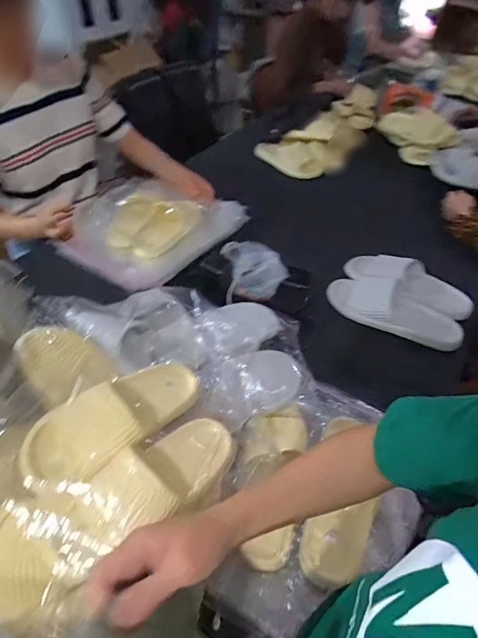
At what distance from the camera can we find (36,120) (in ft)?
3.529

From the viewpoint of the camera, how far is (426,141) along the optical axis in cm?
156.1

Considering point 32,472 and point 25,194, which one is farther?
point 25,194

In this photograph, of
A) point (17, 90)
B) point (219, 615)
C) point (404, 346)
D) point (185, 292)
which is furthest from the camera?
point (17, 90)

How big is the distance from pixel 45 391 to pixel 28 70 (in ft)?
2.957

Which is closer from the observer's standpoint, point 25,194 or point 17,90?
point 17,90

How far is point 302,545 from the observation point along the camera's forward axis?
54.1cm

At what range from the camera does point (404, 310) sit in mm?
893

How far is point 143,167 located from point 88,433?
3.483 ft

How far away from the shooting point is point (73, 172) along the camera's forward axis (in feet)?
3.883

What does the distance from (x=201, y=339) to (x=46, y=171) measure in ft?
2.589

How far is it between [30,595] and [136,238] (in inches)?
30.25

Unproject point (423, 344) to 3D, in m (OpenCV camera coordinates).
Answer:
(0.399, 0.056, 0.865)

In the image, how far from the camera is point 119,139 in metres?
1.326

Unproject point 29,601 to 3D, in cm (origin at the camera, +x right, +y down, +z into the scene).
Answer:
(-21.2, 28.6, 40.4)

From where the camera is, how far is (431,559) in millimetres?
229

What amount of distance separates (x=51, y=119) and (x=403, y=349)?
1093 millimetres

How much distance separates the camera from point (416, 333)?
0.860 metres

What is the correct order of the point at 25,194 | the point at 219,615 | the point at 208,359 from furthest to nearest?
the point at 25,194
the point at 208,359
the point at 219,615

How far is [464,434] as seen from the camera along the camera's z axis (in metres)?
0.309

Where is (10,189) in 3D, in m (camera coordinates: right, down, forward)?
(-0.640, -0.361, 1.117)

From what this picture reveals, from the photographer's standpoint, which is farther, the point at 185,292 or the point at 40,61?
the point at 40,61

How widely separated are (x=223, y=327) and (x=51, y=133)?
0.827 metres
